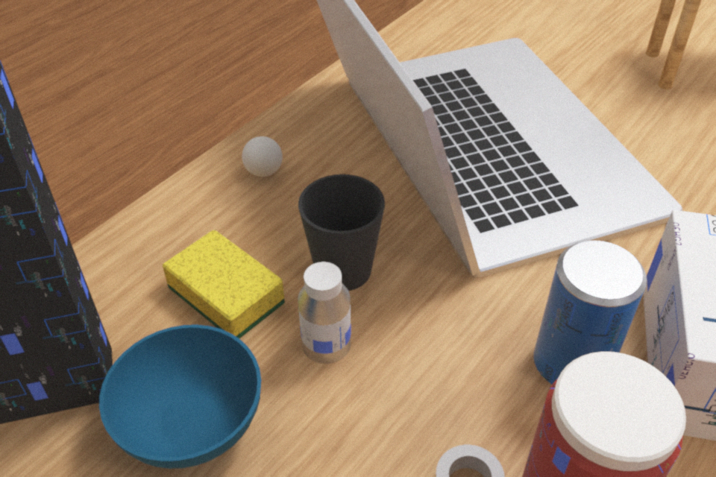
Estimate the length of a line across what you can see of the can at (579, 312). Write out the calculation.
True span ~ 6.3 cm
Opposite edges: (546, 304), (629, 326)
Apparent span = sqrt((629 - 546)**2 + (326 - 304)**2) = 86 px
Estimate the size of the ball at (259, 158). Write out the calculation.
True span ~ 4.2 cm
Opposite edges: (248, 170), (276, 142)
Apparent span = sqrt((276 - 248)**2 + (170 - 142)**2) = 40 px
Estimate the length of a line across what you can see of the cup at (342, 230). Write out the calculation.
True span ~ 6.8 cm
Opposite edges: (302, 222), (377, 238)
Apparent span = sqrt((377 - 302)**2 + (238 - 222)**2) = 77 px
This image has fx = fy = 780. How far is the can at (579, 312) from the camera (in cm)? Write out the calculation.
Depth = focal length * true span / apparent span = 780 * 6.3 / 86 = 57.1 cm
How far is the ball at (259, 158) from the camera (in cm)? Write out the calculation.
Depth = focal length * true span / apparent span = 780 * 4.2 / 40 = 81.9 cm
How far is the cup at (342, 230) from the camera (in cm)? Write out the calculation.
Depth = focal length * true span / apparent span = 780 * 6.8 / 77 = 68.9 cm
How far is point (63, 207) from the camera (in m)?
2.175
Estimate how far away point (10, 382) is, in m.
0.601
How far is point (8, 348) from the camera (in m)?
0.574
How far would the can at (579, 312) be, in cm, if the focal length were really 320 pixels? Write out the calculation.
Depth = focal length * true span / apparent span = 320 * 6.3 / 86 = 23.4 cm
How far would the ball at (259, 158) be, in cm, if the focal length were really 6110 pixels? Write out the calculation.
Depth = focal length * true span / apparent span = 6110 * 4.2 / 40 = 641.5 cm
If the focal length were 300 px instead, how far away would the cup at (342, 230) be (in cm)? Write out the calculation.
Depth = focal length * true span / apparent span = 300 * 6.8 / 77 = 26.5 cm
